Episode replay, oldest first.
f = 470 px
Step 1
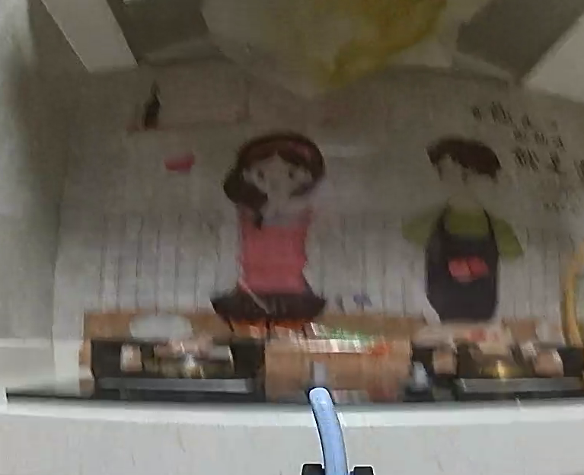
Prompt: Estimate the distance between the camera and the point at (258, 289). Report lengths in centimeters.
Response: That's 89.5 centimeters.

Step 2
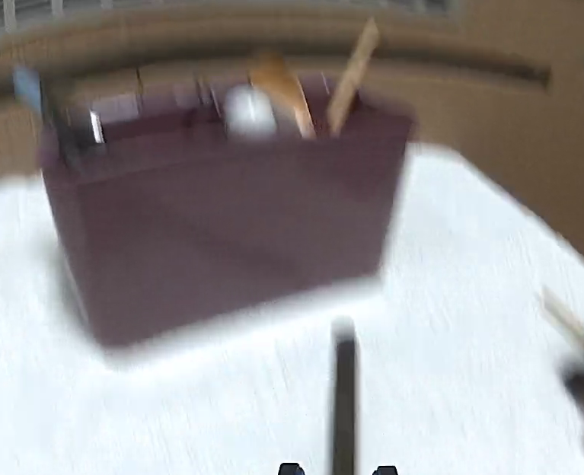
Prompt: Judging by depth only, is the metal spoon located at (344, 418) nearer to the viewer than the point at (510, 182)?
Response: Yep

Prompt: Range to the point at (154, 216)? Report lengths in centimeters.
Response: I'd estimate 19.8 centimeters.

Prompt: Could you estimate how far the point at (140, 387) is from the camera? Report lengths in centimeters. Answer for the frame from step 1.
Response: Maybe 51.0 centimeters.

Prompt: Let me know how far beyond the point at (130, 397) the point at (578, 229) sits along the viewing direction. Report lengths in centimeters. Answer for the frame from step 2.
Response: Estimated 45.1 centimeters.

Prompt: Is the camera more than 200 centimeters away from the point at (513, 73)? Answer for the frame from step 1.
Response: Nope

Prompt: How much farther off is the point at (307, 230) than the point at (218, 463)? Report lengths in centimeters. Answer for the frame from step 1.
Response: Just about 65.9 centimeters.

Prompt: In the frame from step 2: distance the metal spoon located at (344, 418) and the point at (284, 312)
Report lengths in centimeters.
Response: Best guess: 7.7 centimeters.

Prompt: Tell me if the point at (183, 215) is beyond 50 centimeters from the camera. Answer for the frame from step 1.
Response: Yep

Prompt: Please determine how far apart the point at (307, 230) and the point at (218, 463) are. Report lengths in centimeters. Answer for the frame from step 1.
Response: Approximately 68.1 centimeters.

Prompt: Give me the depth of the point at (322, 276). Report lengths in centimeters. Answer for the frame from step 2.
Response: Looks like 26.6 centimeters.

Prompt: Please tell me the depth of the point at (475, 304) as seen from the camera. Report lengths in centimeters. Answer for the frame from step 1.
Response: Roughly 89.4 centimeters.

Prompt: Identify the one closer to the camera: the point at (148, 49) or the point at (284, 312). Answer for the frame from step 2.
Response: The point at (284, 312) is closer to the camera.

